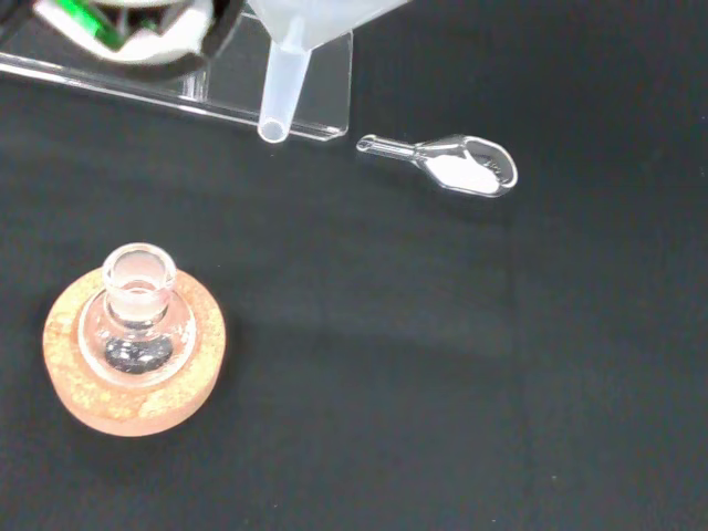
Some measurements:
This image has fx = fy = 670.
In terms of depth, which comes first from the camera: the point at (654, 120) or the point at (334, 280)?
the point at (334, 280)
How far does the point at (139, 79) lie from the point of view of this shot in centimetres? Roughly is fine. Say it as you would aloud.
forty-one centimetres
Tell which is farther away: the point at (27, 232) or the point at (22, 31).
the point at (22, 31)
Length of the straight line joining the point at (334, 280) and the point at (22, 31) in centimetres? Roughly is fine. Say it as you would aloud.
twenty-four centimetres
If you stretched a string from the point at (11, 172) straight to the point at (27, 232), how long would it be in centimetres? Roughly is fine. Say it as you would aloud.
four centimetres
What's the distance from my viewpoint to the point at (11, 172) in centimetres? Roughly is fine. Say it as you would aloud.
thirty-six centimetres
Say the depth of the point at (287, 353). Give it in centimetres. Roughly is fine. Say it as you would aloud.
thirty-six centimetres
